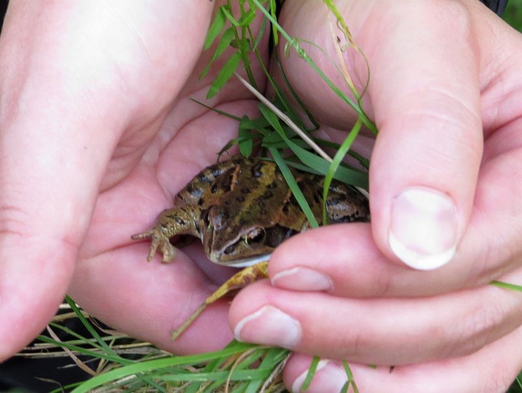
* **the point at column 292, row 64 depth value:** 0.19 metres
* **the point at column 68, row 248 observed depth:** 0.14 metres
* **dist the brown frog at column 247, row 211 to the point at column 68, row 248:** 0.05 metres
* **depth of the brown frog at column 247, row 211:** 0.18 metres
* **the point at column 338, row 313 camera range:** 0.15 metres
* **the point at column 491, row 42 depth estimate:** 0.17 metres
